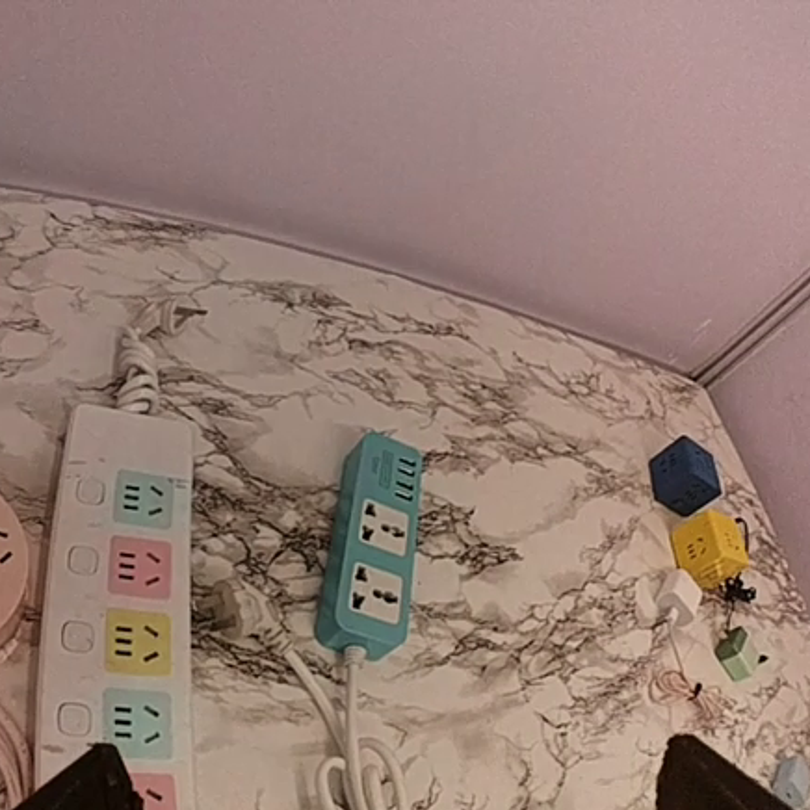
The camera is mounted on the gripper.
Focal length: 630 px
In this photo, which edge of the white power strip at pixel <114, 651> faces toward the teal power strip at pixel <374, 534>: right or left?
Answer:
Right
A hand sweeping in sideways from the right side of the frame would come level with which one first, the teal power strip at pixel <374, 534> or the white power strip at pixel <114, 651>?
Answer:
The teal power strip
